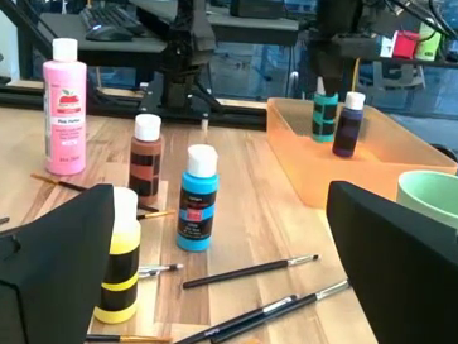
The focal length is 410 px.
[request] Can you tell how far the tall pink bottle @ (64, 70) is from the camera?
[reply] Approx. 46.7 centimeters
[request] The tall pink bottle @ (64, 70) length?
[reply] Approx. 16.5 centimeters
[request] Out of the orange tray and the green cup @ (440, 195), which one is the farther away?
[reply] The orange tray
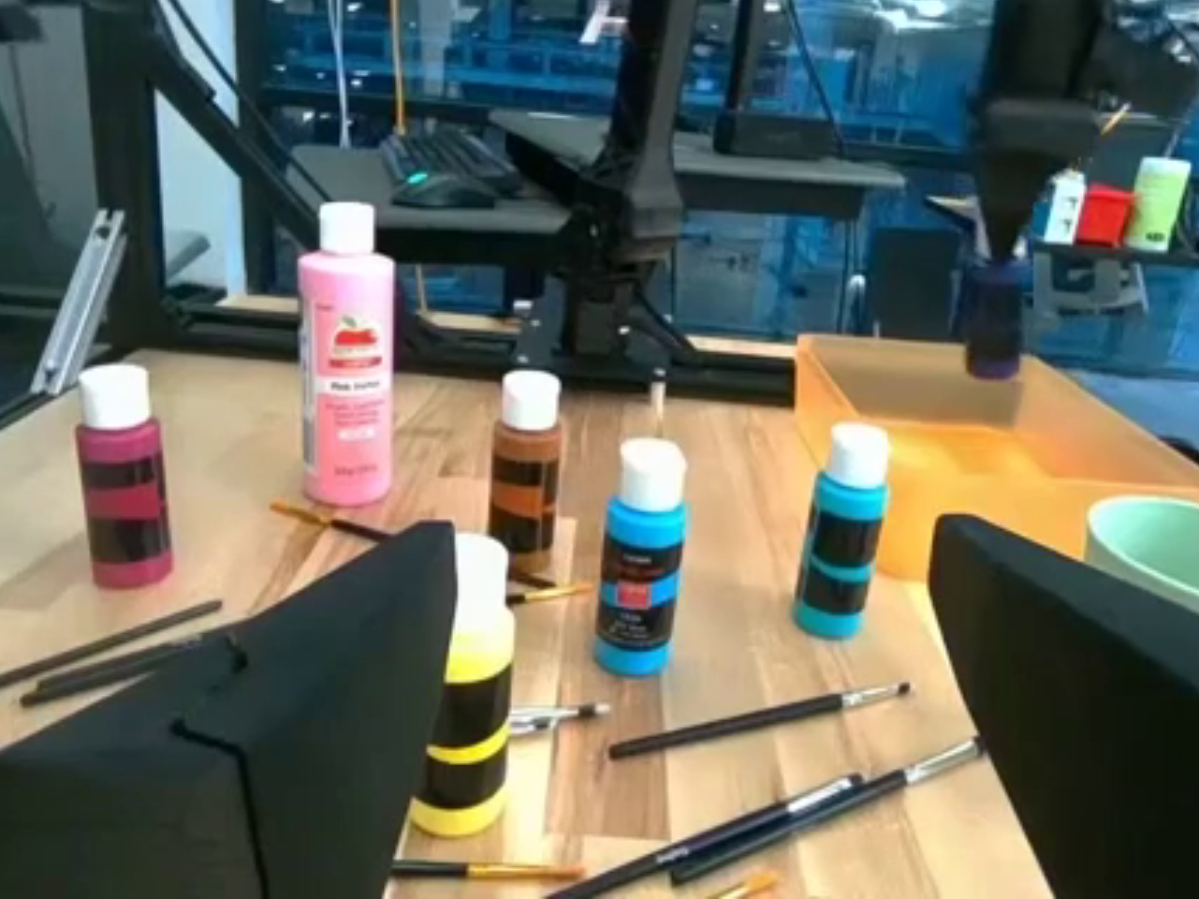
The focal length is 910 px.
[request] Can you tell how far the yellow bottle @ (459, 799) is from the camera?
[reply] Approx. 29.7 centimeters
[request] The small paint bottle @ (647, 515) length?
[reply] Approx. 10.4 centimeters
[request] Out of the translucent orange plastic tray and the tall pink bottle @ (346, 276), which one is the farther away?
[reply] The translucent orange plastic tray
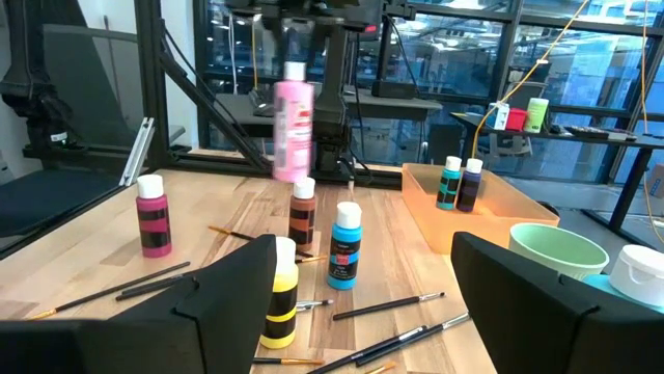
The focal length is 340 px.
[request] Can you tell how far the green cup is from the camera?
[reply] Approx. 35.1 centimeters
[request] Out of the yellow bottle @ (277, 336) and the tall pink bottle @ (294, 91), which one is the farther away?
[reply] The tall pink bottle
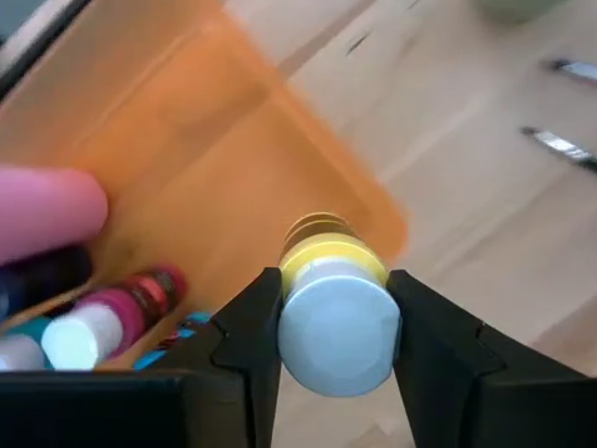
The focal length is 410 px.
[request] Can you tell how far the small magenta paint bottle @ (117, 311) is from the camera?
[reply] Approx. 19.6 centimeters
